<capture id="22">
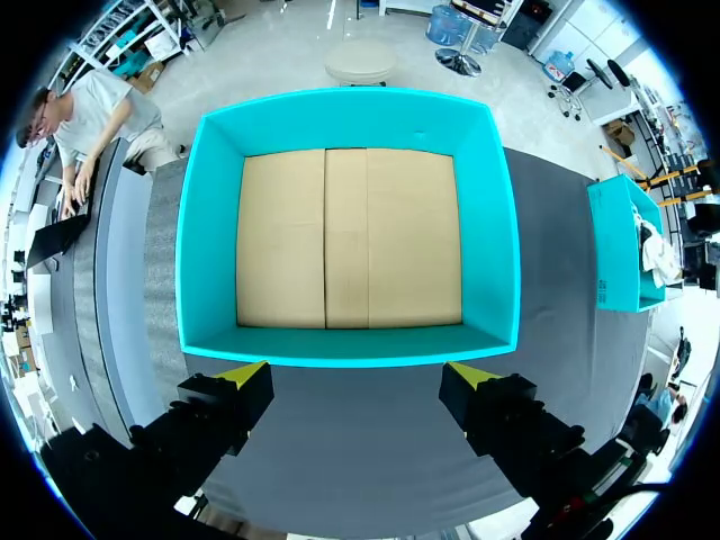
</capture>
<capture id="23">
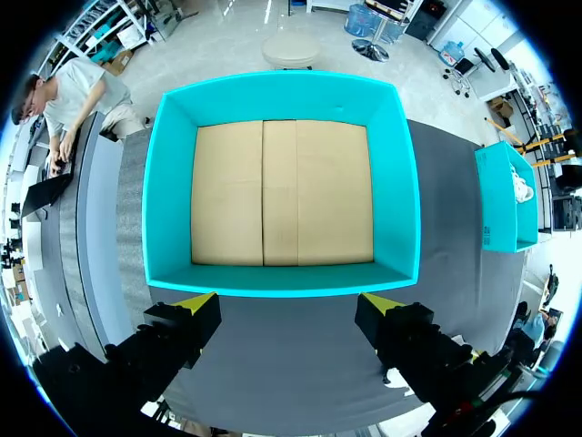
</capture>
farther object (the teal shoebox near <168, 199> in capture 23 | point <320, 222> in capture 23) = point <320, 222> in capture 23
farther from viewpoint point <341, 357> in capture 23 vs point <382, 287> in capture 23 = point <341, 357> in capture 23
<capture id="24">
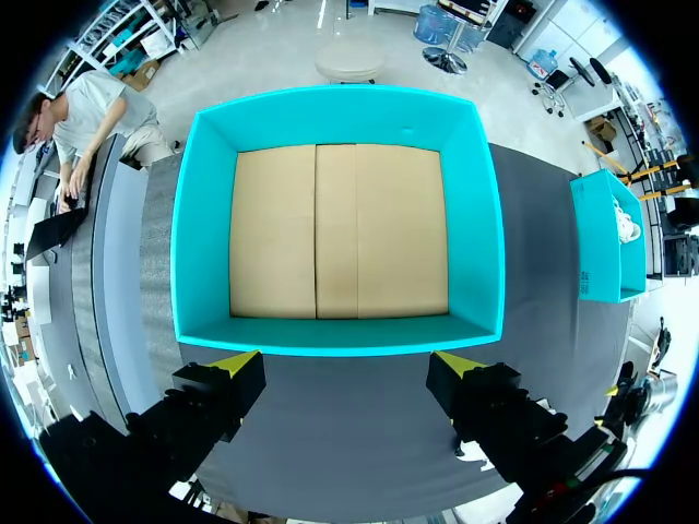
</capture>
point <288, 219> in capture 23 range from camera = 13.5 inches
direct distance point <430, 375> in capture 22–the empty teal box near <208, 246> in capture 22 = 14.9 inches
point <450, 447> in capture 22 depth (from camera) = 13.6 inches
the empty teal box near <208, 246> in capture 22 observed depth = 10.5 inches
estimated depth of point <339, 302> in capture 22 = 13.5 inches
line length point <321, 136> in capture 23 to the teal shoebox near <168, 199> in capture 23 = 11.8 inches
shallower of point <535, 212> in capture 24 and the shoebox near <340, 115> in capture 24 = the shoebox near <340, 115> in capture 24
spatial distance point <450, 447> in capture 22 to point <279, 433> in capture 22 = 12.8 inches
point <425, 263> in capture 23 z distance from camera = 13.7 inches
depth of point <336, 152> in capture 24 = 13.6 inches
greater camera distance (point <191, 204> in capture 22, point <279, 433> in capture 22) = point <279, 433> in capture 22
